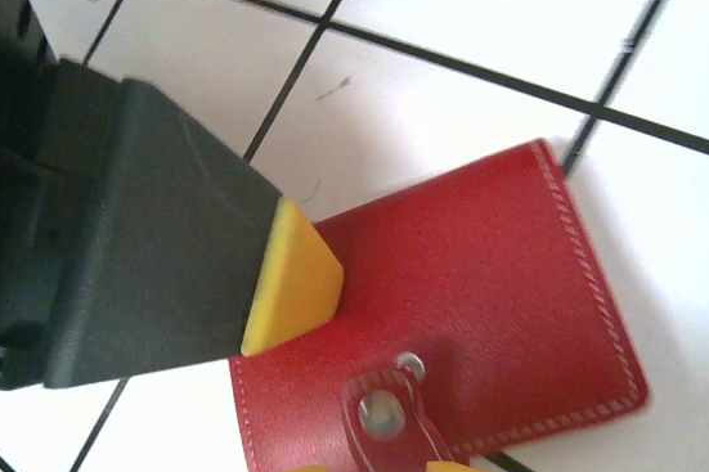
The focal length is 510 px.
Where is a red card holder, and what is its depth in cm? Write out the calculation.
Pixel: (474, 274)
Opposite edges: (238, 412), (598, 267)
Size in the image = sqrt((598 - 238)^2 + (412 - 267)^2) = 388 px
Physical size ≈ 10.2 cm
Depth = focal length * physical size / size in the image = 510 * 10.2 / 388 = 13.4 cm
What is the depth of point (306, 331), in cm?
12.8
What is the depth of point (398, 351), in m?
0.133
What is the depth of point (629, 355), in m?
0.116
